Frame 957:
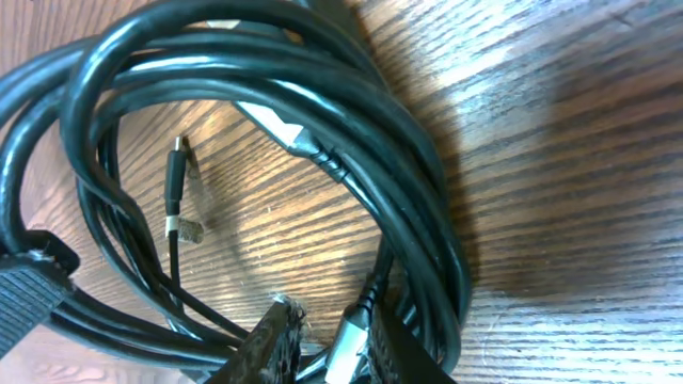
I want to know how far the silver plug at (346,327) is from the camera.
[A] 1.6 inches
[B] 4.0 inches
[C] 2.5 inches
B
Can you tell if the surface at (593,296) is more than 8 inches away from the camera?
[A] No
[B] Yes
A
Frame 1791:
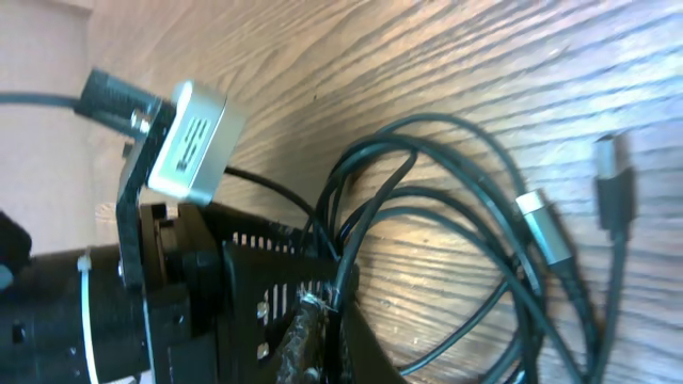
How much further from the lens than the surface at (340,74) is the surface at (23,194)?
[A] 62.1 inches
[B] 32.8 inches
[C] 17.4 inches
C
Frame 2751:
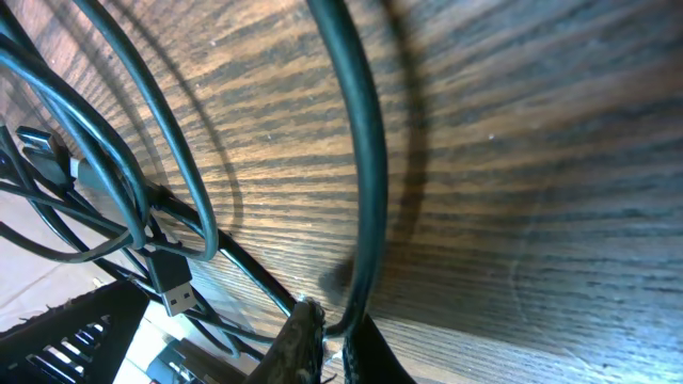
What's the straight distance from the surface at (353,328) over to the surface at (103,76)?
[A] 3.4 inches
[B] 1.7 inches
A
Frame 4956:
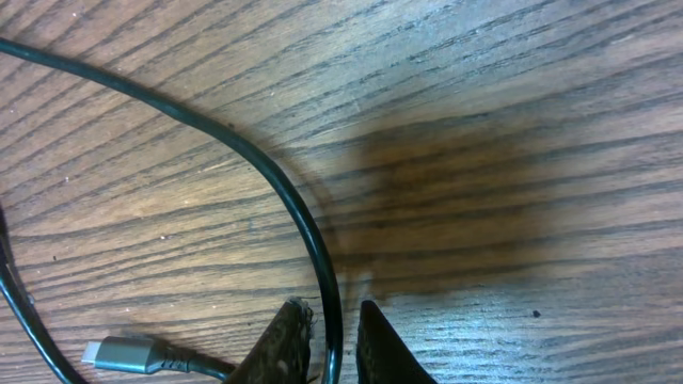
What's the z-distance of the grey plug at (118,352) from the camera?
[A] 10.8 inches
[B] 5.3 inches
B
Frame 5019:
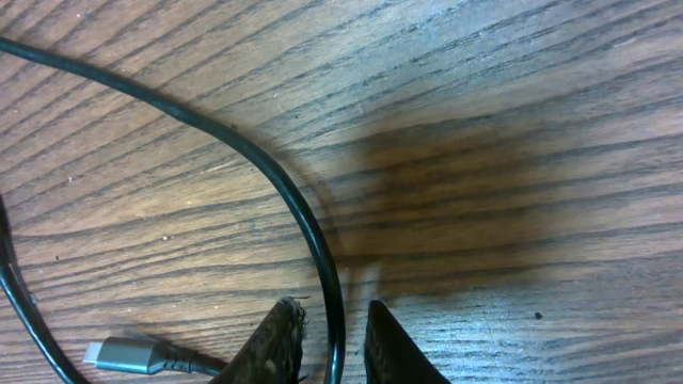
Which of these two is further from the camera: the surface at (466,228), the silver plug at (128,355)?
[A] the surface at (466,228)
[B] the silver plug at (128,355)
B
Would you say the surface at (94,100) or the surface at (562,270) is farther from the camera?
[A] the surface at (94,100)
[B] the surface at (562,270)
A
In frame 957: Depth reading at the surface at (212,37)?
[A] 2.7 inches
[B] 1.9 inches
A
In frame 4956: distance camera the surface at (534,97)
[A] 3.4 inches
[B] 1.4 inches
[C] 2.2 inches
A
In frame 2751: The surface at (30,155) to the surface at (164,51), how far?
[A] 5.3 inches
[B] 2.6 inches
A
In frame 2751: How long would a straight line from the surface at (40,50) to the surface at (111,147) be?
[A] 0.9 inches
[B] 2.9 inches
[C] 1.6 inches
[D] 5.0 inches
C
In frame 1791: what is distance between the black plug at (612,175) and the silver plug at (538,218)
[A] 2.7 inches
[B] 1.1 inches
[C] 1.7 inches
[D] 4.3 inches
B
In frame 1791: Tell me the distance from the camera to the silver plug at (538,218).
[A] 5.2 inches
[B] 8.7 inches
A
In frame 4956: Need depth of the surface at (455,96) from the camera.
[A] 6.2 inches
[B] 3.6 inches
B
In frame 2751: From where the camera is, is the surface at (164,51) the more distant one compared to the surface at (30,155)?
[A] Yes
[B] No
B
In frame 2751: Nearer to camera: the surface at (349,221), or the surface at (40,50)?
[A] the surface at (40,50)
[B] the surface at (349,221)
B
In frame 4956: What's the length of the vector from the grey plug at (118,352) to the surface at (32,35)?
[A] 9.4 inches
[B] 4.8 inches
B
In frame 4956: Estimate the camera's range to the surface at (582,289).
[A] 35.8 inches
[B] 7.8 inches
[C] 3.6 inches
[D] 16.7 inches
C
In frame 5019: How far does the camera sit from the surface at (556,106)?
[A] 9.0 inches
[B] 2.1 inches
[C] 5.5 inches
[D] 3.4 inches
D
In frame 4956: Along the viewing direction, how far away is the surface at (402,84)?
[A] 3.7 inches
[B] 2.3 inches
A
